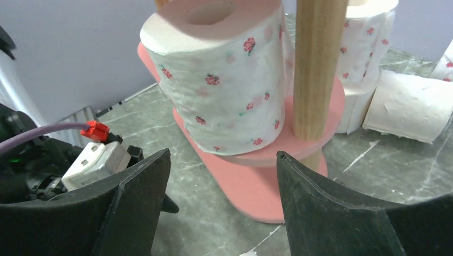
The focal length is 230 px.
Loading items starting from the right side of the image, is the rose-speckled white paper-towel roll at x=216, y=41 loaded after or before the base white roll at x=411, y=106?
after

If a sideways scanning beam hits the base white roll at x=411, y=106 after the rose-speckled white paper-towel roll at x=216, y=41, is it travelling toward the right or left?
right

